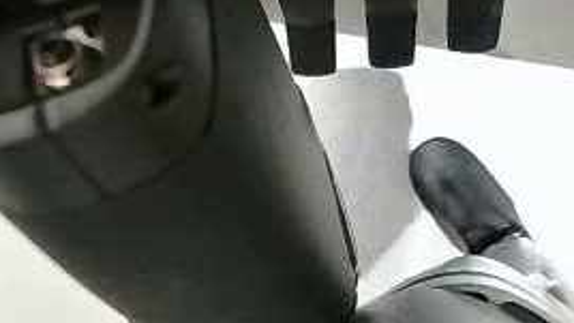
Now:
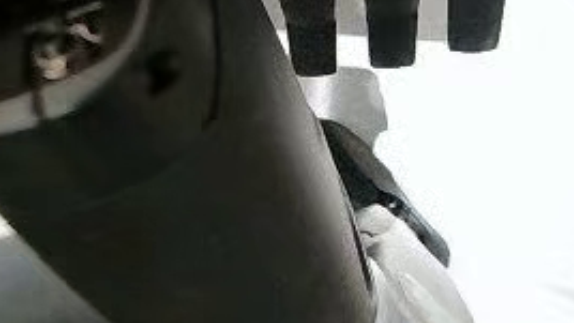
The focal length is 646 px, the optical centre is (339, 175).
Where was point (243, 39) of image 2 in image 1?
on the gripper
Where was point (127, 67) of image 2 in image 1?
on the gripper
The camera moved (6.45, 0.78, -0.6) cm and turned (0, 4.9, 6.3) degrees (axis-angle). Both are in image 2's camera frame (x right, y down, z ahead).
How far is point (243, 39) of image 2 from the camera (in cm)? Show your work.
Match in image 1: it moves with the camera, so can't triangulate
Estimated depth ≈ 6.2 cm
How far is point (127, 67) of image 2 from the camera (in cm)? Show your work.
Match in image 1: it moves with the camera, so can't triangulate
Estimated depth ≈ 5.1 cm
